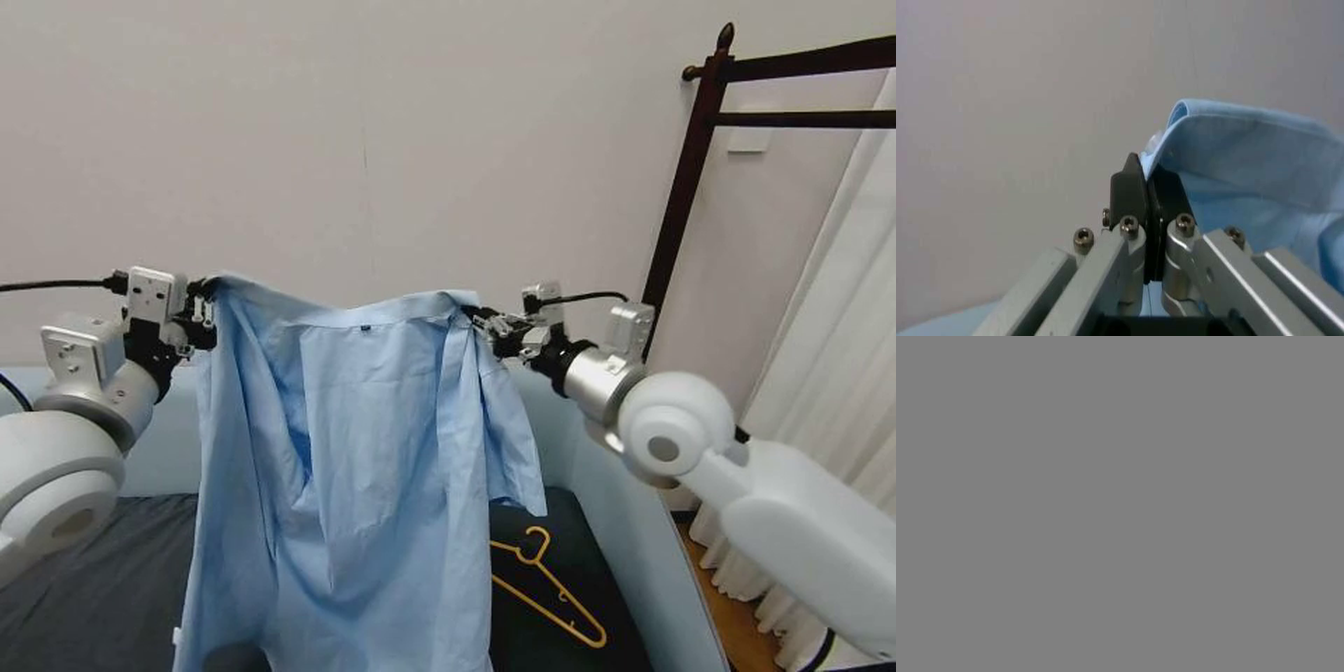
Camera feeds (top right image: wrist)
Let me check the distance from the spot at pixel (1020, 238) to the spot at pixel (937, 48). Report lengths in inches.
Best guess: 18.7 in.
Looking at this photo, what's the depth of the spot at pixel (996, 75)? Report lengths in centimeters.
Roughly 63.3 cm from the viewpoint.
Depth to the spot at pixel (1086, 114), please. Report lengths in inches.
I'd estimate 25.4 in.
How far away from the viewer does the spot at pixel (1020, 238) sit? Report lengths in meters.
Maybe 0.757 m.
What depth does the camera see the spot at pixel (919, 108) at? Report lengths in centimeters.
67.3 cm.
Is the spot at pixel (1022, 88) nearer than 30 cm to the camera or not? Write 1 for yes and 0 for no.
0
